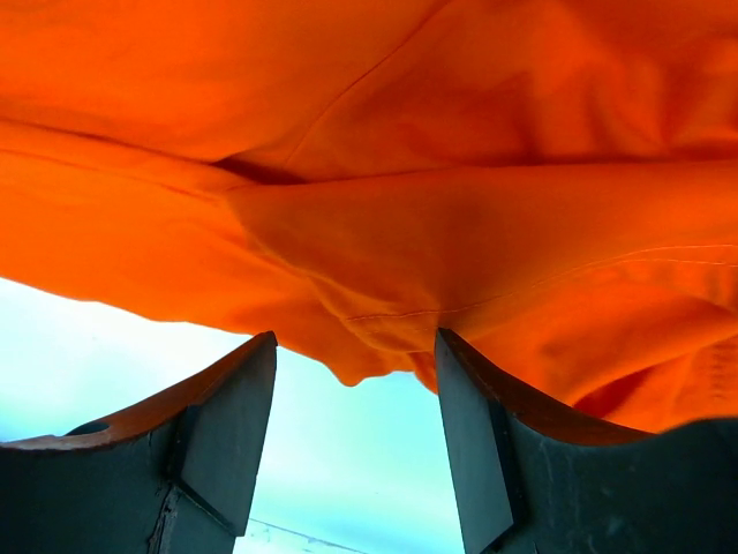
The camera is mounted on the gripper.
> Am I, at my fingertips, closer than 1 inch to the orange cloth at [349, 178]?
No
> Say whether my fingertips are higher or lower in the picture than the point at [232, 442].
Higher
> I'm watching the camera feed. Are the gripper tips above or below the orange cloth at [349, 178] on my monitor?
Below
